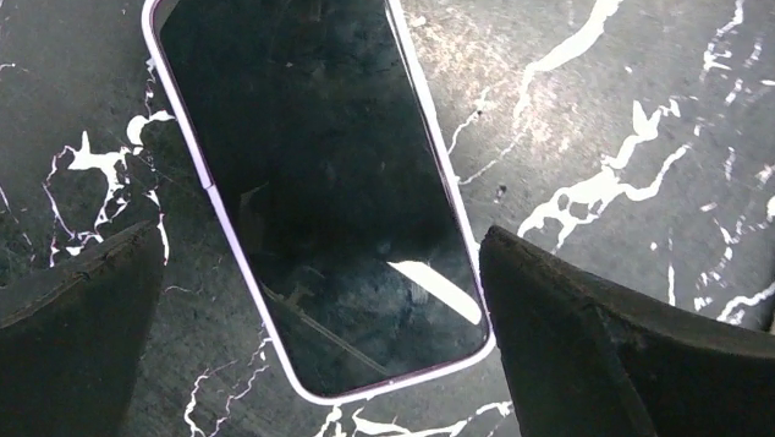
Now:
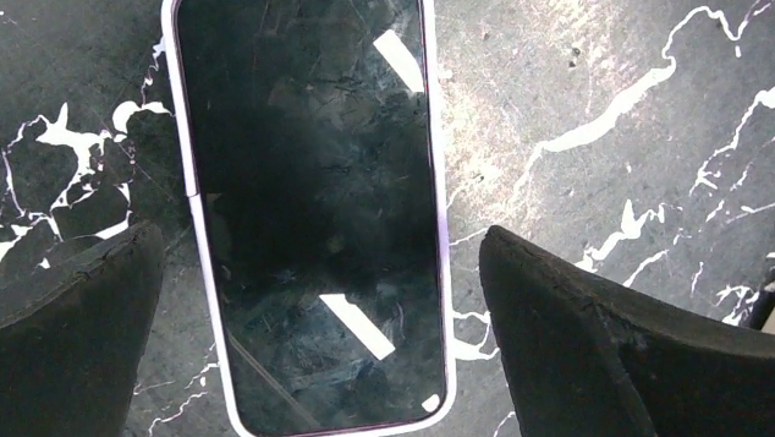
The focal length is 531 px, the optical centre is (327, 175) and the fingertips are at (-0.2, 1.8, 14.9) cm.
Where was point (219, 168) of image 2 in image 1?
[227, 157]
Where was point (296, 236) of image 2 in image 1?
[311, 205]
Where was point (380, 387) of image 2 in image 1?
[424, 331]
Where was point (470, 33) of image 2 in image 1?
out of view
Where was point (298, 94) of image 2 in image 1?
[281, 73]
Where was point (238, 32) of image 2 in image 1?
[214, 29]
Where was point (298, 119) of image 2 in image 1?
[287, 96]
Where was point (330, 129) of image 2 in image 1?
[318, 98]
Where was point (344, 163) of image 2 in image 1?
[338, 127]
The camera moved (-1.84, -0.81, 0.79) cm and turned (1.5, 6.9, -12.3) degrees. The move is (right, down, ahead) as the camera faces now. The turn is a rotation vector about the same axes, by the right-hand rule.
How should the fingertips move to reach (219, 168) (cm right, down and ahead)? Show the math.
Same point in image 1: (227, 157)
Lens distortion: small
With the camera's turn undone = (227, 157) rotated by (-1.5, -6.9, 12.3) degrees = (164, 142)
Parallax in x = 164 - 219 = -55 px
Pixels from centre = 164 - 327 = -163 px
Depth = (focal length · move right - pixels from centre · move ahead) / parallax = (531 · (-1.84) - (-163) · 0.79) / (-55) = (-977.04 - (-128.77)) / (-55) = -848.27 / (-55) = 15.4 cm
Right of the camera = (x - centre x) · depth / focal length = (219 - 327) · 15.4 / 531 = -3.1 cm
Down from the camera = (y - centre y) · depth / focal length = (168 - 175) · 15.4 / 531 = -0.2 cm
Offset = (right, down, depth) - fingertips = (-3.1, -0.2, 15.4) - (-0.2, 1.8, 14.9) = (-2.9, -2.0, 0.5) cm
Between the fingers? no
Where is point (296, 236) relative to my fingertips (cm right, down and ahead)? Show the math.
Same point in image 1: (311, 205)
Lens distortion: small
With the camera's turn undone = (311, 205) rotated by (-1.5, -6.9, 12.3) degrees = (239, 208)
Parallax in x = 239 - 296 = -57 px
Pixels from centre = 239 - 327 = -88 px
Depth = (focal length · move right - pixels from centre · move ahead) / parallax = (531 · (-1.84) - (-88) · 0.79) / (-57) = (-977.04 - (-69.52)) / (-57) = -907.52 / (-57) = 15.9 cm
Right of the camera = (x - centre x) · depth / focal length = (296 - 327) · 15.9 / 531 = -0.9 cm
Down from the camera = (y - centre y) · depth / focal length = (236 - 175) · 15.9 / 531 = 1.8 cm
Offset = (right, down, depth) - fingertips = (-0.9, 1.8, 15.9) - (-0.2, 1.8, 14.9) = (-0.7, 0.0, 1.0) cm
Between the fingers? maybe
